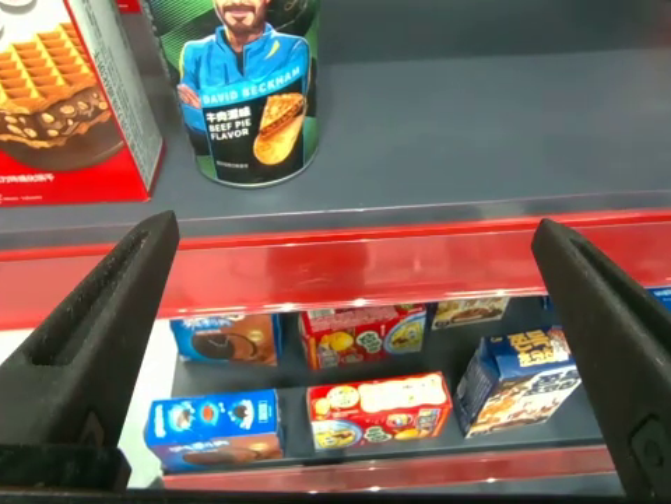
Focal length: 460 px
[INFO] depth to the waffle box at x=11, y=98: 176 mm
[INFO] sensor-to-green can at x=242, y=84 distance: 190 mm
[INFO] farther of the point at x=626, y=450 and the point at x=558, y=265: The point at x=558, y=265
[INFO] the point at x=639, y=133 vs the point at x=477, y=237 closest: The point at x=477, y=237
